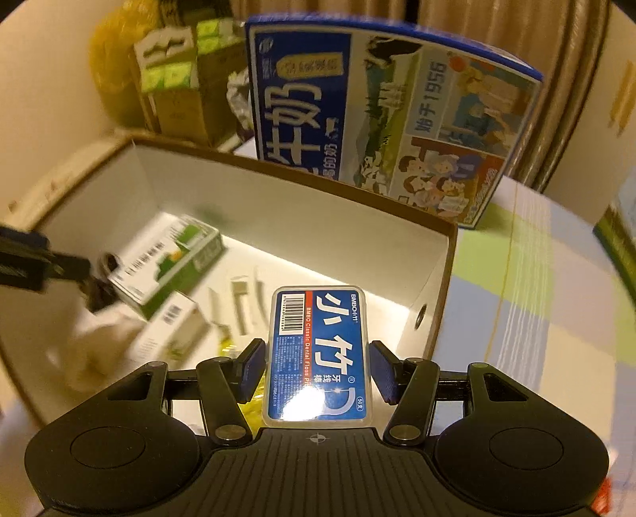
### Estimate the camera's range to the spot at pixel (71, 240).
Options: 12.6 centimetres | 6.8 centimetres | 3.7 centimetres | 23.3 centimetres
23.3 centimetres

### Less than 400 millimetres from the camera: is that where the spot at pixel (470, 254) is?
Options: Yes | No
Yes

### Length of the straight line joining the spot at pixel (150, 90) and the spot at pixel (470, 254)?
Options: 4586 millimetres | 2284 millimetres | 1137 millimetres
1137 millimetres

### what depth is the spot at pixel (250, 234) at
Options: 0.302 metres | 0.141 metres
0.302 metres

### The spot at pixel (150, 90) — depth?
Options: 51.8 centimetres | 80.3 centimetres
80.3 centimetres

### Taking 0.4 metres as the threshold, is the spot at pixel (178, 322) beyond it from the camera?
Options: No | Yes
No

